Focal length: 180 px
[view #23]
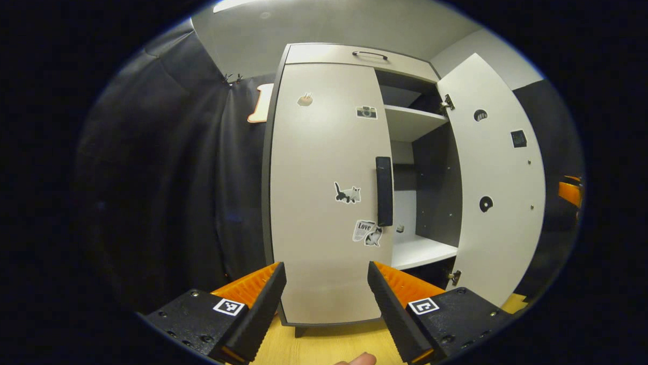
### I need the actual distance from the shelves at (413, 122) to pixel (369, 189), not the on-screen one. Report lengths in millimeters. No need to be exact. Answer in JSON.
{"answer_mm": 328}

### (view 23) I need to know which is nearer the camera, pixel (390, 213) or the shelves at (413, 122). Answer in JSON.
{"answer": "pixel (390, 213)"}

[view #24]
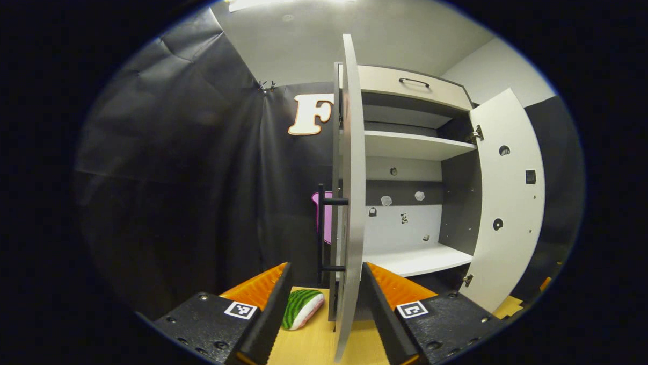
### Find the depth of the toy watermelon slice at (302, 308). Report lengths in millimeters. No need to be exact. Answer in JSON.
{"answer_mm": 427}

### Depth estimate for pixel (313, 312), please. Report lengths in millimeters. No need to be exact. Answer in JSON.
{"answer_mm": 454}

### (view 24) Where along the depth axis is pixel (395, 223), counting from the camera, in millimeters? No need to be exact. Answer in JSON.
{"answer_mm": 683}

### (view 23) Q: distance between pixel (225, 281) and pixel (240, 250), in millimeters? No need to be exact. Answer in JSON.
{"answer_mm": 235}

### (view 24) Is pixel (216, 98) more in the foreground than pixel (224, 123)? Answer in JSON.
{"answer": true}

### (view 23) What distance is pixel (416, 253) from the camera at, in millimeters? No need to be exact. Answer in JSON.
{"answer_mm": 396}

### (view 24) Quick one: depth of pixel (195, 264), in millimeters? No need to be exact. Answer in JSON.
{"answer_mm": 361}

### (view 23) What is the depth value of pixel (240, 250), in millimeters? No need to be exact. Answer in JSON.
{"answer_mm": 722}

